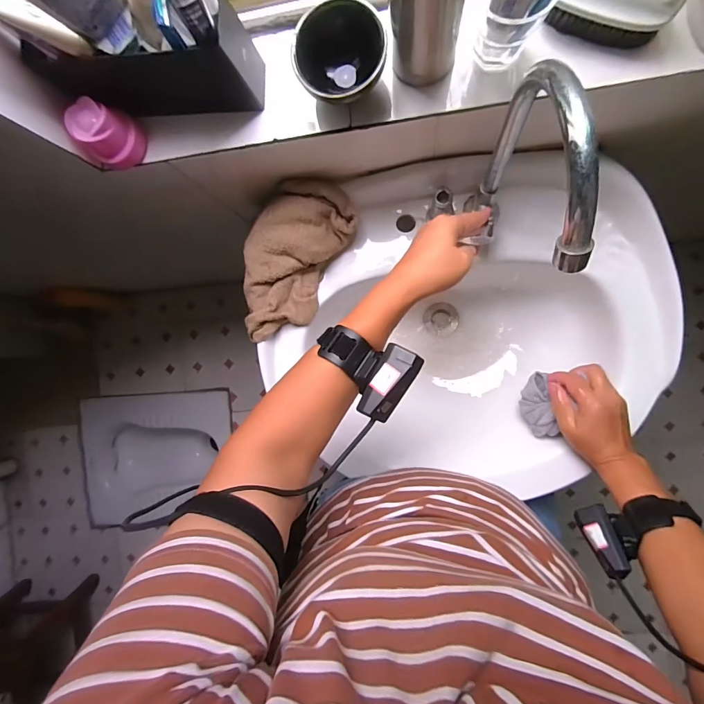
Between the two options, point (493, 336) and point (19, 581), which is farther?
point (19, 581)

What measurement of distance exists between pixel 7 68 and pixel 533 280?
66.4cm

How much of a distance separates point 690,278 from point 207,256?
1.537 m

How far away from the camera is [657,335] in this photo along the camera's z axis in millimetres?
500

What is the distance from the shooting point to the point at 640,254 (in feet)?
1.631

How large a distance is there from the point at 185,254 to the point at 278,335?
94.7 centimetres

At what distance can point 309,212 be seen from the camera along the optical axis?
518mm

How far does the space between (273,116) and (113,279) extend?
1026mm

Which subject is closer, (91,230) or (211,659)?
(211,659)

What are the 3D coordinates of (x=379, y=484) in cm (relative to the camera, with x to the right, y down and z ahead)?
(3.4, 16.4, 48.8)

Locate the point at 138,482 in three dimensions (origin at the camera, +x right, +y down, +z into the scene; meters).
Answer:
(-0.759, 0.465, 1.403)

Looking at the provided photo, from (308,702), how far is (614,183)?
596 mm

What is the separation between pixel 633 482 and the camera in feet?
1.451

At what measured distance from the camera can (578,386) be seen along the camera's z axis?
489 mm

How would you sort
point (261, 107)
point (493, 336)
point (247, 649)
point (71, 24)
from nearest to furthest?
point (247, 649) < point (71, 24) < point (261, 107) < point (493, 336)

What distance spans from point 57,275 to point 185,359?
399 mm

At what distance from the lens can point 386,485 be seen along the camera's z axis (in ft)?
1.577

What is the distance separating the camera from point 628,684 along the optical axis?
0.748ft

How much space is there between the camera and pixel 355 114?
0.405 m

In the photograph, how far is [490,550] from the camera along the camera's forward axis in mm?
338

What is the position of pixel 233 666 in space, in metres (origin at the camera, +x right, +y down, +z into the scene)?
(-0.057, 0.152, 0.190)

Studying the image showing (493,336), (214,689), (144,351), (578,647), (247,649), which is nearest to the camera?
(214,689)

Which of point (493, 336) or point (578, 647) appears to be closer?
point (578, 647)
